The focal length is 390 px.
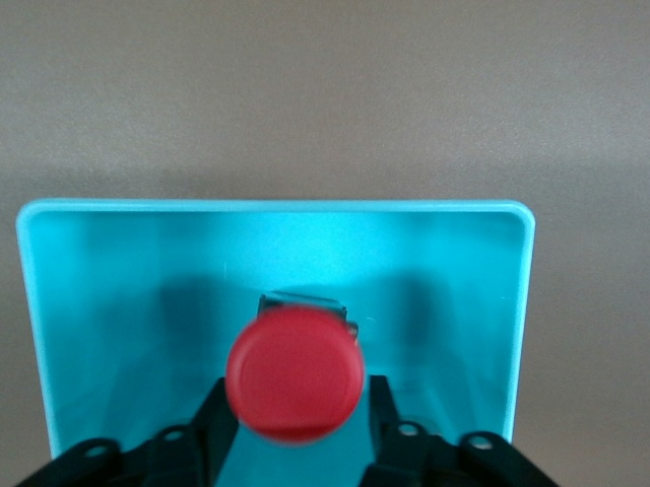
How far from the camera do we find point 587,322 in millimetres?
194

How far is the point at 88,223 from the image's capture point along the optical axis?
0.13 meters

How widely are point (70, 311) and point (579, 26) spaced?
0.745 ft

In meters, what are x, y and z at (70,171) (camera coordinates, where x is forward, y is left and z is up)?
(0.174, 0.115, 0.034)

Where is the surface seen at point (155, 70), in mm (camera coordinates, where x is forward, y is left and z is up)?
(167, 74, 76)

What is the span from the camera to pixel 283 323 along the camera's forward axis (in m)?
0.12

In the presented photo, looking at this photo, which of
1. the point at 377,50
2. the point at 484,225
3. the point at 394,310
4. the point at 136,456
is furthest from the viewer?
the point at 394,310

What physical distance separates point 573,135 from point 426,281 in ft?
0.31

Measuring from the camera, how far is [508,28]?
0.17m

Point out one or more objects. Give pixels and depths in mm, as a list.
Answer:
- red button (296, 374): 121 mm

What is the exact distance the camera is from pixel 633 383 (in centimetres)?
20.1

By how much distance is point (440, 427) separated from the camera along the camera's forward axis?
170 mm

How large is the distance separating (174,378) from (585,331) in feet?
0.67

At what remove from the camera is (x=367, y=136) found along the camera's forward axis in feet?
0.57

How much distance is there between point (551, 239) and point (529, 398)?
0.08 metres

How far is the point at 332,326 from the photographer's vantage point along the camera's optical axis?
125 millimetres

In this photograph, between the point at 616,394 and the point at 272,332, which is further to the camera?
the point at 616,394

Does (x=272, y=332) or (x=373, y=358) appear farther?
(x=373, y=358)
